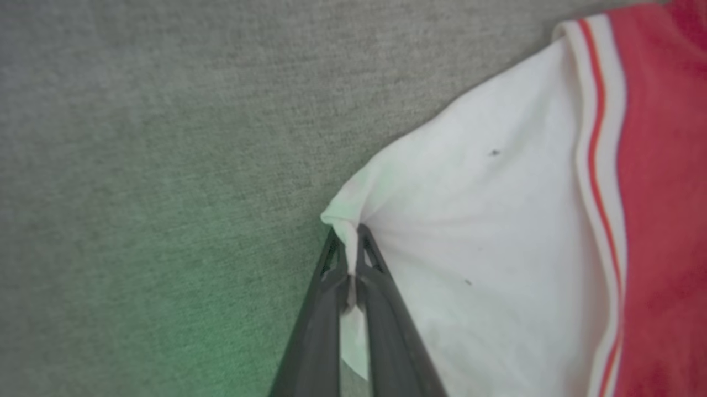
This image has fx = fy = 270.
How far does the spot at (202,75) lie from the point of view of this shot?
2.7 in

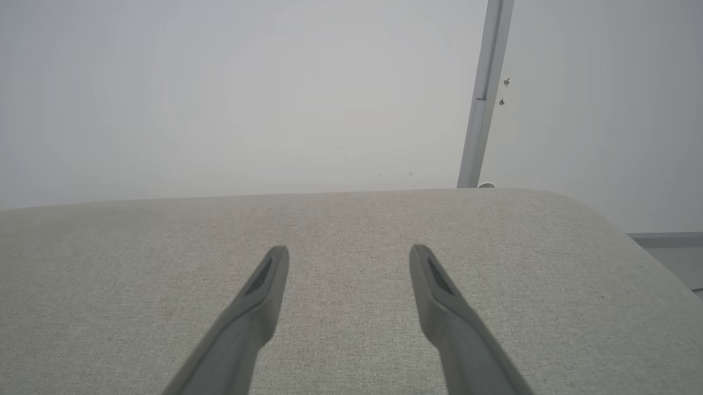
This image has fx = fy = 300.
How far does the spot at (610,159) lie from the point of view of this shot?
25.4 in

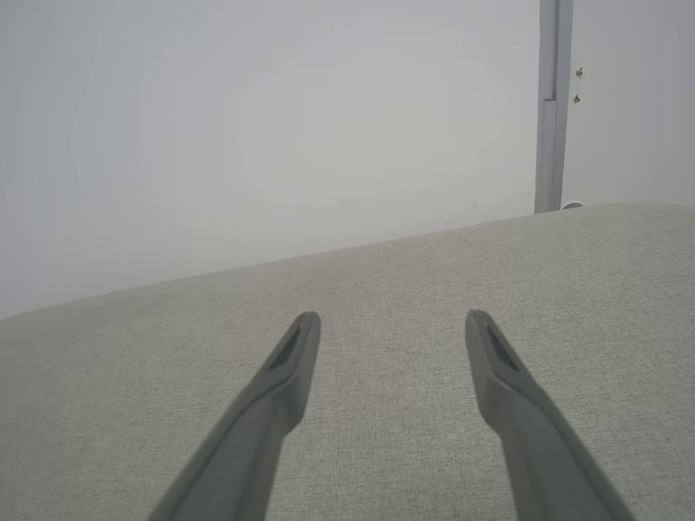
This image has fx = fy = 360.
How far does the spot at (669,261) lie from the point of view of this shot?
11.6 in

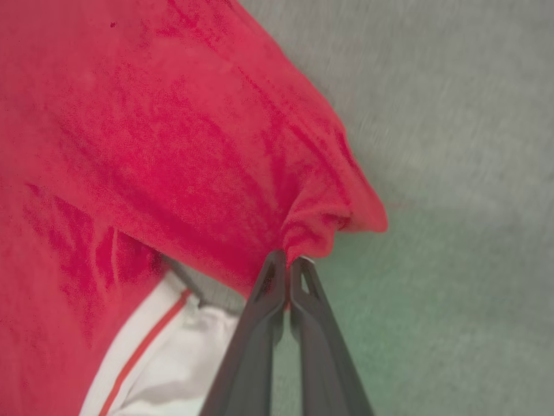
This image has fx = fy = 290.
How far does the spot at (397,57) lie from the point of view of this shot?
4.7 in

